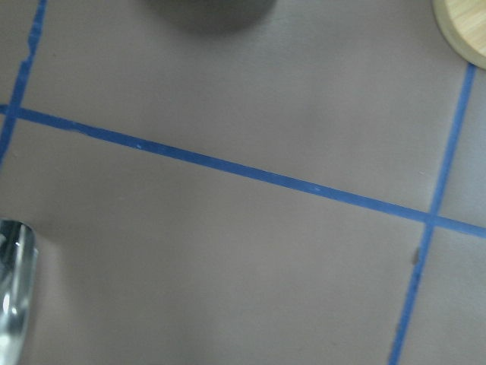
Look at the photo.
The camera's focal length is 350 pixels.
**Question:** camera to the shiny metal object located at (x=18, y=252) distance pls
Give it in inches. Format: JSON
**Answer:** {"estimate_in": 12.1}

